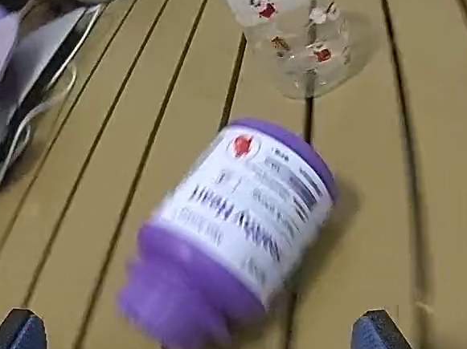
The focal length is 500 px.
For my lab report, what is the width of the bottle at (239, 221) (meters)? 0.059
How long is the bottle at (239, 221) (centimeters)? 10.1
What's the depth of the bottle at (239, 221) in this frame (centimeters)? 18.8
